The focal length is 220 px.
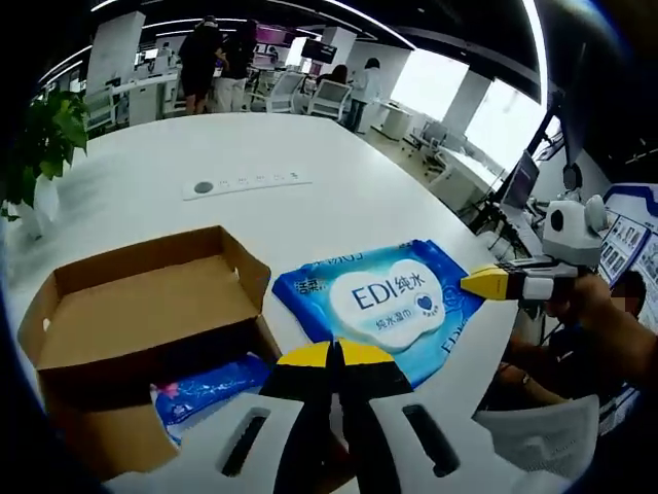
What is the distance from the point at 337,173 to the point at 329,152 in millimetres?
141

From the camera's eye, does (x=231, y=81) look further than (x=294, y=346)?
Yes

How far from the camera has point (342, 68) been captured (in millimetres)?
2356

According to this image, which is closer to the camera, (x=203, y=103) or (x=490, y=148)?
(x=203, y=103)

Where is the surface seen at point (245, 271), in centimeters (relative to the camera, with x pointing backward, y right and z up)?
(-19.5, -8.7, -2.4)

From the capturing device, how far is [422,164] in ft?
12.453

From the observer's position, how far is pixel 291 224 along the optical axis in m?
0.375

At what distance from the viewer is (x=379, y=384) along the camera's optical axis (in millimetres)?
65

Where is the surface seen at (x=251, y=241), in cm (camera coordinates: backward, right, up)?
(-32.1, -13.2, 0.7)

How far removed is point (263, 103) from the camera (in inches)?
74.89

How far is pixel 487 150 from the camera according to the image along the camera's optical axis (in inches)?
134.12

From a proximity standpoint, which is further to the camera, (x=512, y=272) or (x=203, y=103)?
(x=203, y=103)

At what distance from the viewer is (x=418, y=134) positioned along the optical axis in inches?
164.06

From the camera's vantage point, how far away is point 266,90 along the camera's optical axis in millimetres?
2956

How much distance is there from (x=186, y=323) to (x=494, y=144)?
16.666 ft

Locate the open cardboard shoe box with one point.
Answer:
(133, 304)

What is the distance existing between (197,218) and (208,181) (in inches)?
4.62

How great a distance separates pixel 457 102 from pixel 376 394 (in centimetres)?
538.6
